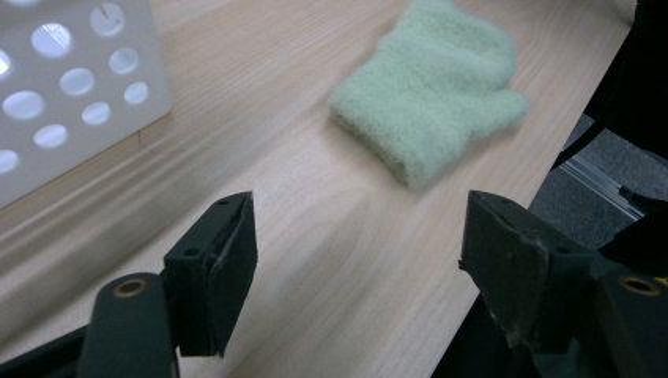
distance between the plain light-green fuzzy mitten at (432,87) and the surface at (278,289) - 0.117 meters
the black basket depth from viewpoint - Not in this picture
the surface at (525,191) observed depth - 0.169 meters
